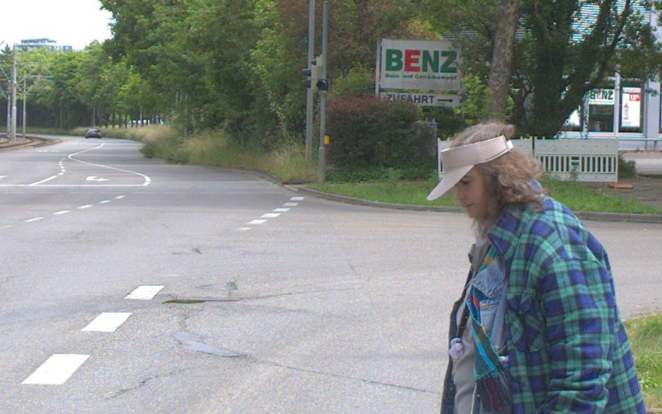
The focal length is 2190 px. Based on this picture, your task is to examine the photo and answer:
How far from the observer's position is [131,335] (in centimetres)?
1550

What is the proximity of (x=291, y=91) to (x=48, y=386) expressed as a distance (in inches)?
1973

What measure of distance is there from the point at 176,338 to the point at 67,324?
1.13 m

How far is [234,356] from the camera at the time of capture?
1447cm

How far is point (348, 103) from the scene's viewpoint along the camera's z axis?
5466 cm

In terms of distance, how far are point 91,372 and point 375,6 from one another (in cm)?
4577

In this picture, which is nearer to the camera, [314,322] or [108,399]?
[108,399]

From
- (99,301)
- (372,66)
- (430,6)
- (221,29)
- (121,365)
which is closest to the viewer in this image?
(121,365)

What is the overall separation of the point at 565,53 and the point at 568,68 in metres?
0.36

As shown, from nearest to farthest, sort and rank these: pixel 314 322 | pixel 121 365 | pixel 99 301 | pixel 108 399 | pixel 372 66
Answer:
1. pixel 108 399
2. pixel 121 365
3. pixel 314 322
4. pixel 99 301
5. pixel 372 66

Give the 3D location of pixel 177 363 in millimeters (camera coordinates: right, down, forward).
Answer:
(-976, 991, 13931)

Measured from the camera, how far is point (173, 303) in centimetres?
1842

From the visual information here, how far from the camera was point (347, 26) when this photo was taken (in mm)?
51251

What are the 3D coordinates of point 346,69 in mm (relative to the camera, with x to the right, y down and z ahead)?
(434, -3675, 58728)

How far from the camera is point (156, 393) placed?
12.5 meters

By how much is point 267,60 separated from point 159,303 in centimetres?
4725

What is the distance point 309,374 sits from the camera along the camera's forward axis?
13611mm

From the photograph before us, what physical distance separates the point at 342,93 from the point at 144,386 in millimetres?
38558

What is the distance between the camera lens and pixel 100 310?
17710 mm

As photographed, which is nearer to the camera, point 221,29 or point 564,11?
point 564,11

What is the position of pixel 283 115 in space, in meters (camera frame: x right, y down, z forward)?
(-1.54, -2.92, 70.28)

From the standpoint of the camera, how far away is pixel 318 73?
59.1 metres
